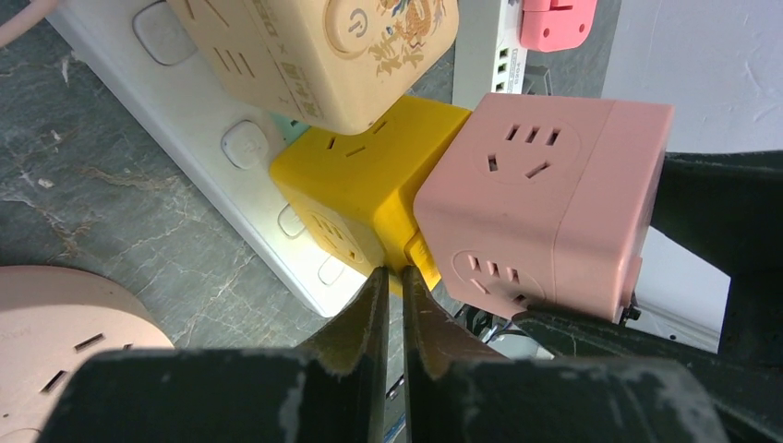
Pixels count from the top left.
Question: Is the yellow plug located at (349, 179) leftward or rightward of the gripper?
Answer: left

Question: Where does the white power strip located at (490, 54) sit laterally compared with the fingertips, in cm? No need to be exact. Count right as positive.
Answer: +6

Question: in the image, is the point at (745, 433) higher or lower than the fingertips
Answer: lower

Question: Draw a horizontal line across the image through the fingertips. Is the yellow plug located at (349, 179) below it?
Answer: no

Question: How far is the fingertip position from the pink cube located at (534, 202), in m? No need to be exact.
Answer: 0.06

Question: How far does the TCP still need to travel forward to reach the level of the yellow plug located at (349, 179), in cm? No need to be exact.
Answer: 2

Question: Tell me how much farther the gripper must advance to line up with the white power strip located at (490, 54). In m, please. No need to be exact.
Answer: 0.17

